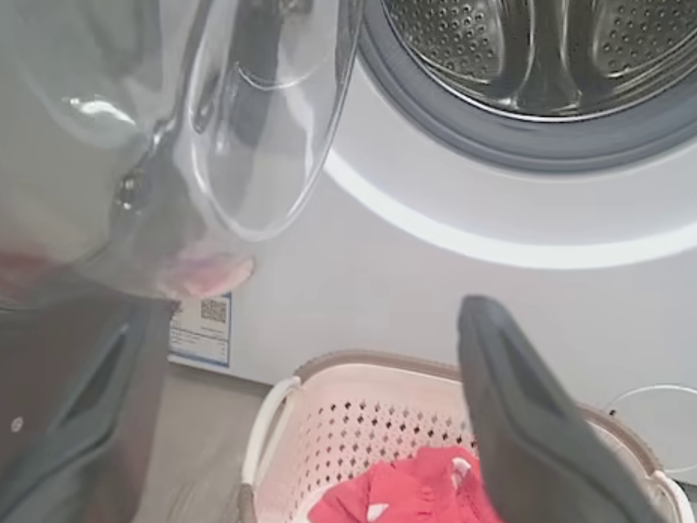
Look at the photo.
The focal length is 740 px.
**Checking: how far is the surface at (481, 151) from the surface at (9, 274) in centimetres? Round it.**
Approx. 42 cm

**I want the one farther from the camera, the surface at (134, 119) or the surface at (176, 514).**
The surface at (176, 514)

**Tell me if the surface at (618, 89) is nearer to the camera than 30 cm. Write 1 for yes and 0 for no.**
0

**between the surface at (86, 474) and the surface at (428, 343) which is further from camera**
The surface at (428, 343)

